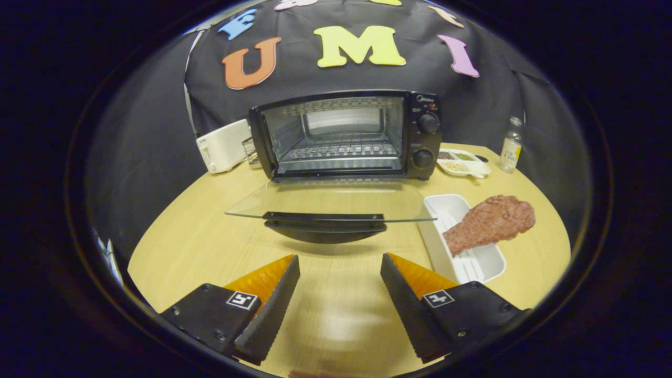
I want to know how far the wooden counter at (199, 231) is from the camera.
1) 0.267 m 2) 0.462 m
1

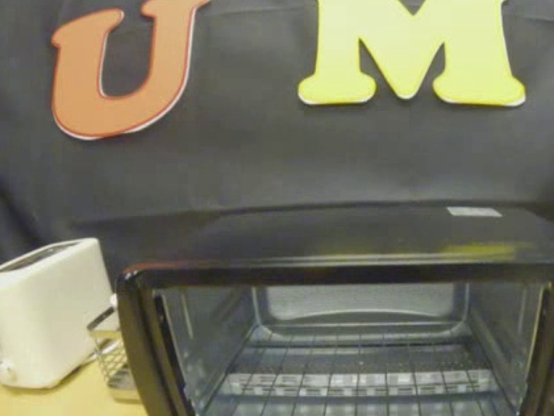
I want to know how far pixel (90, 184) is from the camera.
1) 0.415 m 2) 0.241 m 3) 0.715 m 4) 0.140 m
3

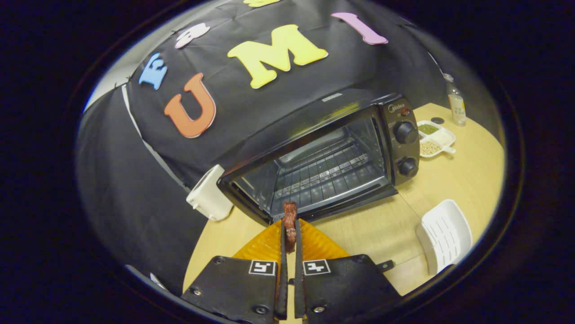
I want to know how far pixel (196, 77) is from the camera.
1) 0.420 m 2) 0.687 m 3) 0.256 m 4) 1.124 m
1

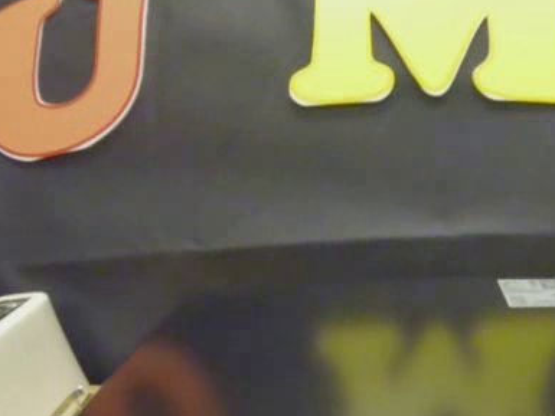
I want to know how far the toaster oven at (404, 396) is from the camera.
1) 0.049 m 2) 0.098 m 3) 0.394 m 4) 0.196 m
4

